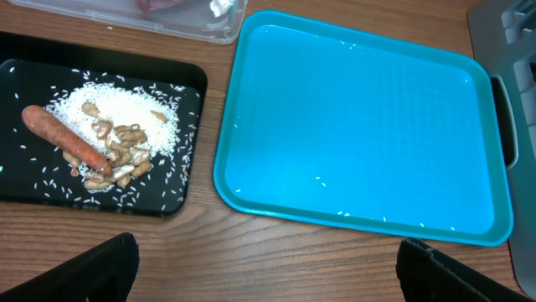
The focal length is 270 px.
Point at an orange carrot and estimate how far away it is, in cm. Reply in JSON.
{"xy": [68, 144], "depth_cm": 29.4}
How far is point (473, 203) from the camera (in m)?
0.384
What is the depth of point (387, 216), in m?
0.358
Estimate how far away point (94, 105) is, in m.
0.333
